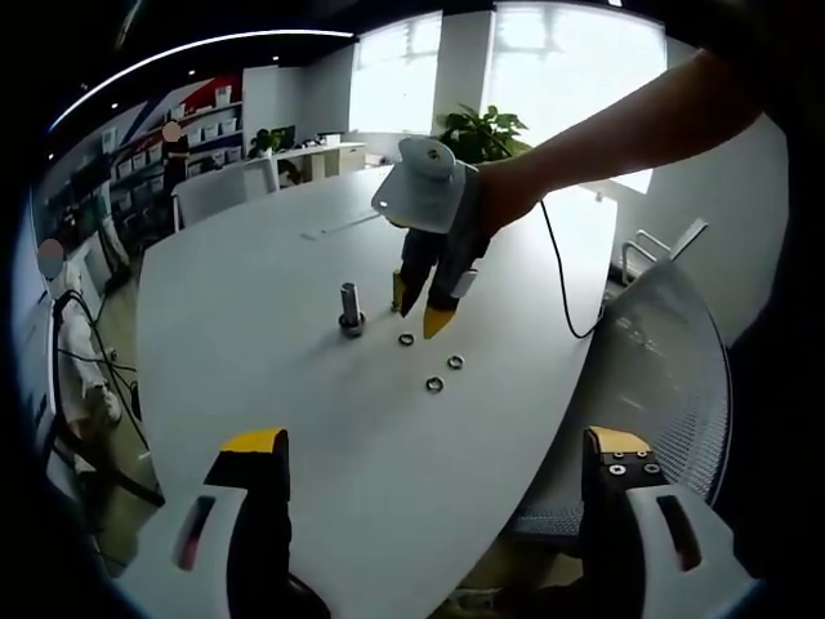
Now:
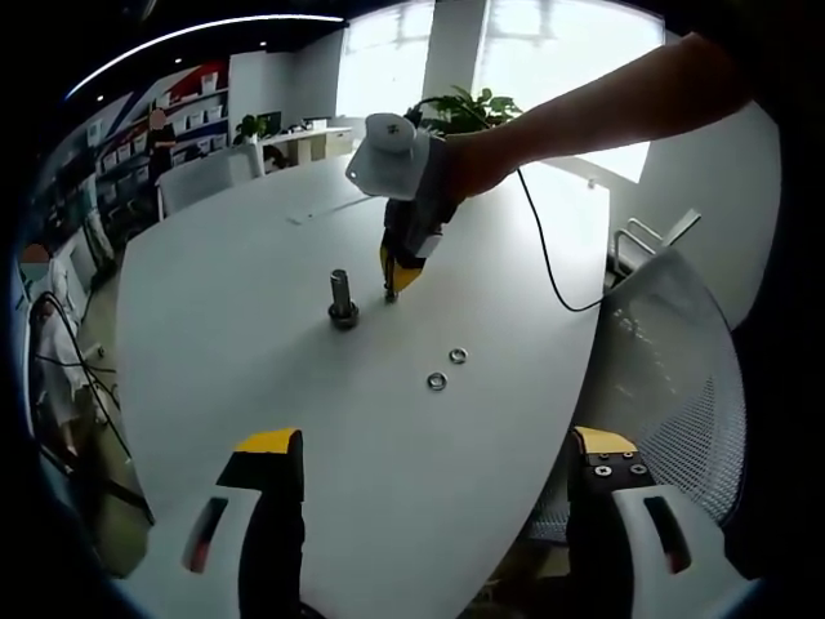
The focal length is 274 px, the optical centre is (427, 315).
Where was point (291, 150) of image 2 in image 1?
[305, 164]
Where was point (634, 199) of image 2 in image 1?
[642, 210]
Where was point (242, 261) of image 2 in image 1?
[259, 273]
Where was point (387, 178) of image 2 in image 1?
moved
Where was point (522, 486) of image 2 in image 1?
[510, 483]
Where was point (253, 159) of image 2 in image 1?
[268, 173]
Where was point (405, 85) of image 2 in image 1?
[415, 101]
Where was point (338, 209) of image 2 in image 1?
[351, 225]
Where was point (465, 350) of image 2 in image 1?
[463, 357]
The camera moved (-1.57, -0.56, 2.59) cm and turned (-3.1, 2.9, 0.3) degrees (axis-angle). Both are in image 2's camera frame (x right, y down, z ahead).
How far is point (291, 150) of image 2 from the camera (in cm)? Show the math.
Same point in image 1: (305, 164)
Lens distortion: too large to triangulate
Depth ≈ 235.3 cm
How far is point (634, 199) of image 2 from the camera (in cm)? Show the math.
Same point in image 1: (642, 210)
Lens distortion: too large to triangulate
Depth ≈ 178.1 cm
